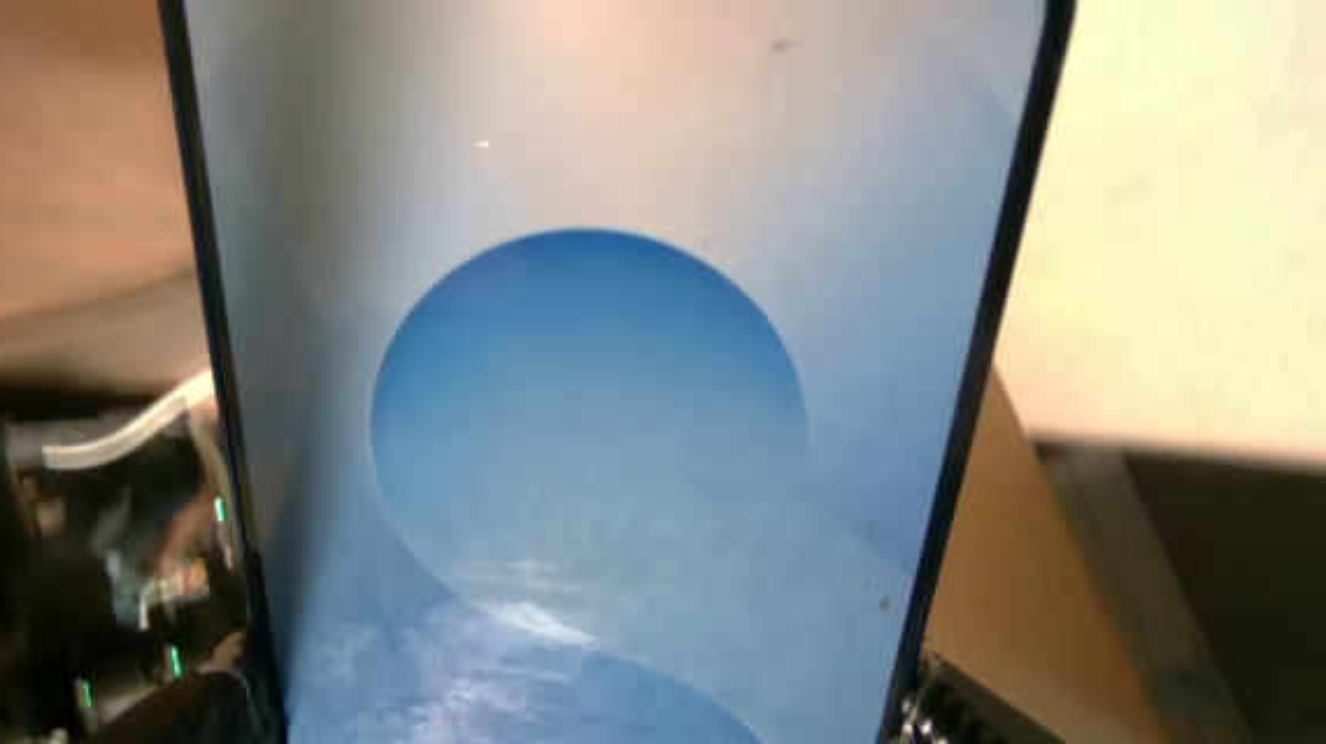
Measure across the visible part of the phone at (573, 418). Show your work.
Actual size ≈ 7.8 cm
Edge pixels: (229, 418), (973, 418)
Size in pixels = 973 − 229 = 744 px
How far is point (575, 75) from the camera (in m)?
0.068
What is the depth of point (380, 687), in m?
0.090
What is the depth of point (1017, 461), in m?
0.877
